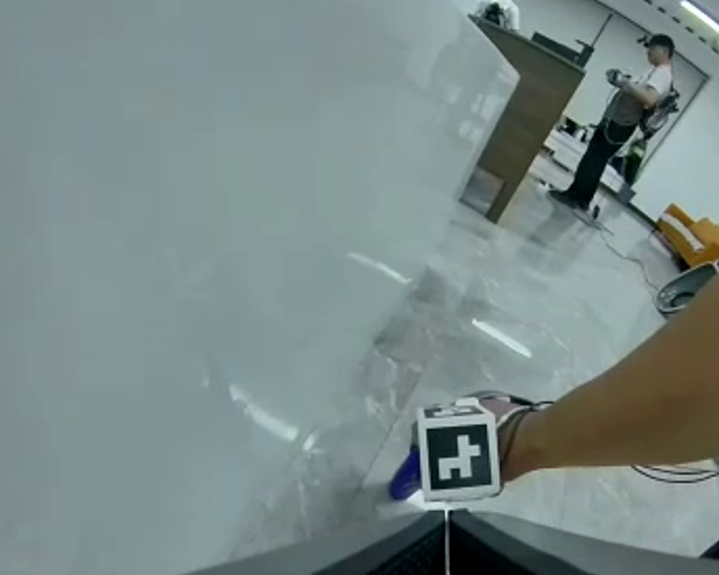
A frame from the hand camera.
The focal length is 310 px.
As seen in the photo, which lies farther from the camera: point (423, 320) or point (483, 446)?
That would be point (423, 320).

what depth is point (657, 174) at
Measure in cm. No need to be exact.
The camera is 353 cm from point (657, 174).

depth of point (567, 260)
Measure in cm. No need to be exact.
136 cm from the camera.

